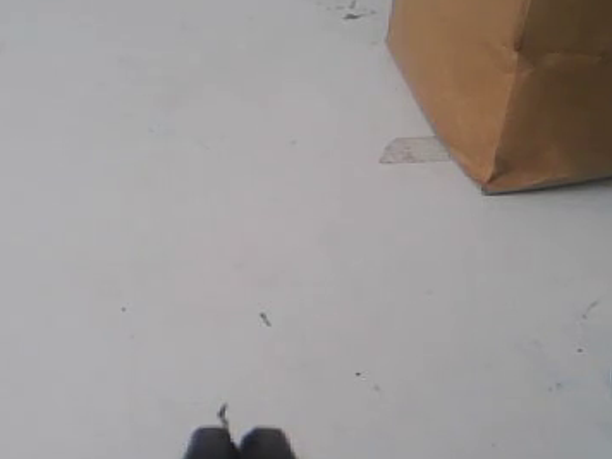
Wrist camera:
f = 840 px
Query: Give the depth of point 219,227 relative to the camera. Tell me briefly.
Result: The distance between the lens and point 219,227 is 14.3 inches.
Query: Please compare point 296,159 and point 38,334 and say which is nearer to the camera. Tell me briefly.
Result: Of point 296,159 and point 38,334, the shallower in depth is point 38,334.
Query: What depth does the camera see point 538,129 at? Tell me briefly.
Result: The camera sees point 538,129 at a depth of 14.4 inches.
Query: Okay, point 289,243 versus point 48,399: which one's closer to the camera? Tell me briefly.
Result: Between point 289,243 and point 48,399, the lens is nearest to point 48,399.
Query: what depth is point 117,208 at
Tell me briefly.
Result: Looking through the camera, point 117,208 is about 14.6 inches away.
